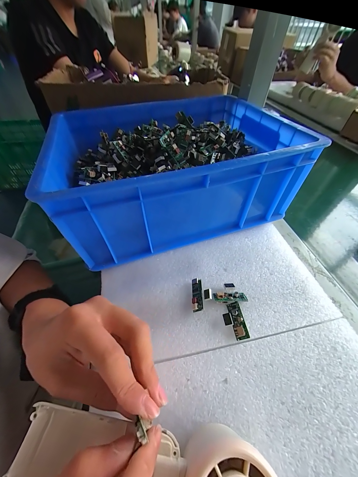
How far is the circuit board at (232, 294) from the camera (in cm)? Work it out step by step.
Opposite edges: (213, 296), (244, 294)
True span ≈ 3.8 cm
Span in pixels = √((244 − 213)² + (296 − 294)²) = 31 px
Focal length ≈ 180 px
Depth = focal length × true span / span in pixels = 180 × 3.8 / 31 = 22.1 cm
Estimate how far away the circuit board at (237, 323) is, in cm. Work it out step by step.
Opposite edges: (228, 303), (240, 340)
True span ≈ 4.3 cm
Span in pixels = √((240 − 228)² + (340 − 303)²) = 39 px
Depth = focal length × true span / span in pixels = 180 × 4.3 / 39 = 19.8 cm
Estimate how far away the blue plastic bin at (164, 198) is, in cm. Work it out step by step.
Opposite edges: (47, 215), (327, 137)
True span ≈ 49.9 cm
Span in pixels = √((327 − 47)² + (215 − 137)²) = 291 px
Depth = focal length × true span / span in pixels = 180 × 49.9 / 291 = 30.9 cm
